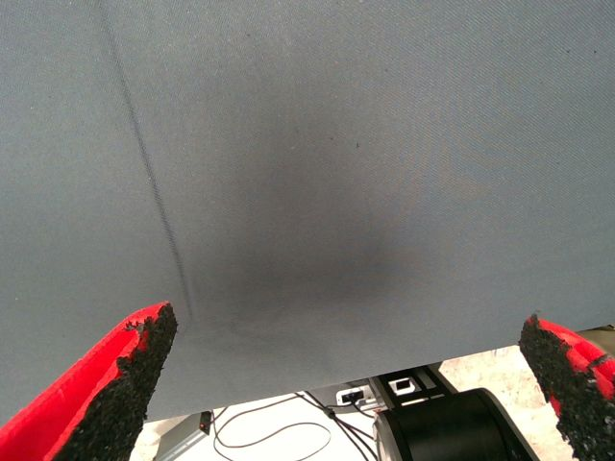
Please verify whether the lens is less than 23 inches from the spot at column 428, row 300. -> Yes.
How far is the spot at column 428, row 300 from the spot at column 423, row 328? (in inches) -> That's roughly 0.9 inches.
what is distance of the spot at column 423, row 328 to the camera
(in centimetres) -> Around 24.8 centimetres.
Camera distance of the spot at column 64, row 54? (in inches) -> 6.4 inches.
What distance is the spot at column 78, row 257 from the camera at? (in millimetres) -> Its depth is about 197 millimetres.
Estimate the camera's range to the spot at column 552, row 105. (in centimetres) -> The depth is 20.6 centimetres.
